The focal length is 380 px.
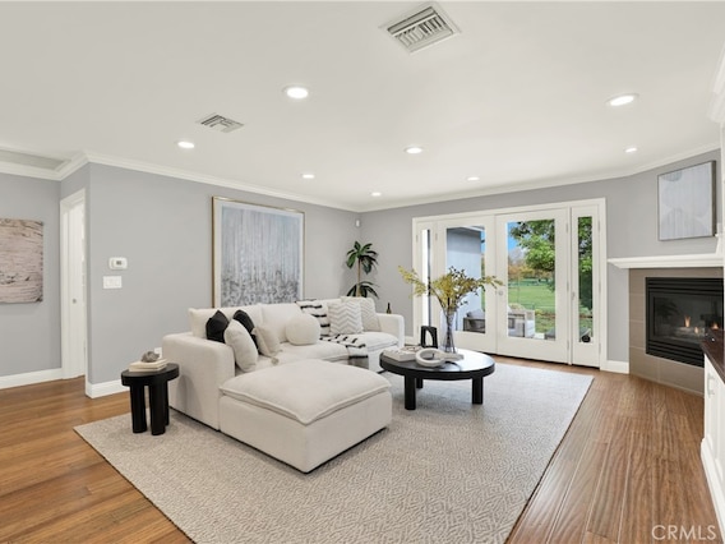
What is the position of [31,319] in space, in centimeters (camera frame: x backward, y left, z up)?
(-420, 377, -54)

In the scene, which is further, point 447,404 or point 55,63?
point 447,404

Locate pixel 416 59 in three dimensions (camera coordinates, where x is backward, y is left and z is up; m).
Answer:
(-2.16, -0.30, 1.19)

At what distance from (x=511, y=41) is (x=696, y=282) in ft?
11.6

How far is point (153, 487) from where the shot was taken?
2147mm

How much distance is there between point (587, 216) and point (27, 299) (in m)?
6.79

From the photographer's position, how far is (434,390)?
3995 mm

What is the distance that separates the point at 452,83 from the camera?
2463 mm

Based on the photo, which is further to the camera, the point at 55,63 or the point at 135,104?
the point at 135,104

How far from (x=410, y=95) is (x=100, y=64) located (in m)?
1.89

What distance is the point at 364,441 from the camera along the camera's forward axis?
2.77 meters

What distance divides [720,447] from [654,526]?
57cm

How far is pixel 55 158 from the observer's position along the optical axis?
3.98 metres

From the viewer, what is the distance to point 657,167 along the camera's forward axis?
444 centimetres

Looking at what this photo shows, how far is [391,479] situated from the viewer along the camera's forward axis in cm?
225

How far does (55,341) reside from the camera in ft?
14.3

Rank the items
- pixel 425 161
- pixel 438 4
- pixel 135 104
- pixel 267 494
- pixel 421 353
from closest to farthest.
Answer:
pixel 438 4 → pixel 267 494 → pixel 135 104 → pixel 421 353 → pixel 425 161

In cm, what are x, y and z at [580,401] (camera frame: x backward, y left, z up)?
(-371, -205, -123)

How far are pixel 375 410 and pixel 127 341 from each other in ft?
9.40

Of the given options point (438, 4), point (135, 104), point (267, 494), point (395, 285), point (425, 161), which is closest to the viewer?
point (438, 4)

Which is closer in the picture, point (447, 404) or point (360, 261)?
point (447, 404)

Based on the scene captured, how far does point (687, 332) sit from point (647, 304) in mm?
453

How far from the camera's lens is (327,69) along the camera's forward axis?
2.25 m
